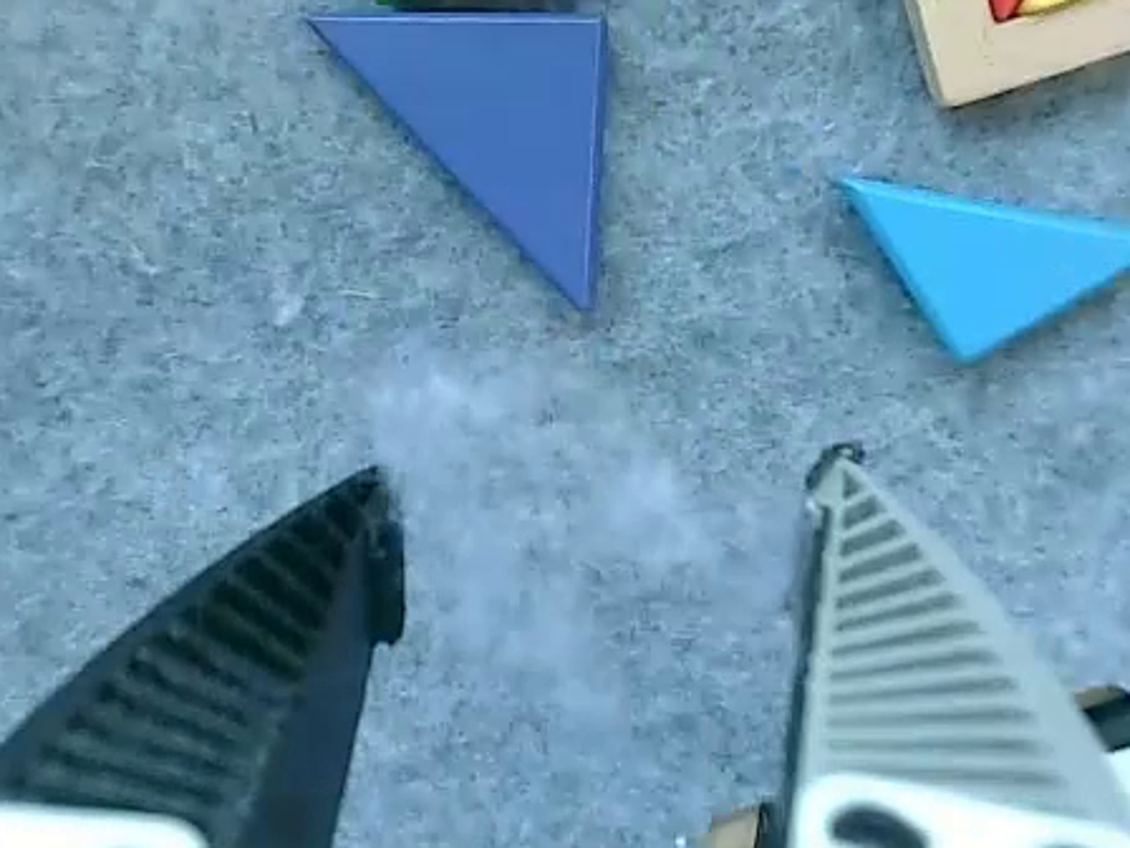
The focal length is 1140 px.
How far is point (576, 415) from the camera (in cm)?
19.0
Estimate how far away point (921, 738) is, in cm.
8.2
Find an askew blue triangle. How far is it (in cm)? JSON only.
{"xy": [987, 268], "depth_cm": 16.5}
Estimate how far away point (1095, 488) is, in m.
0.179
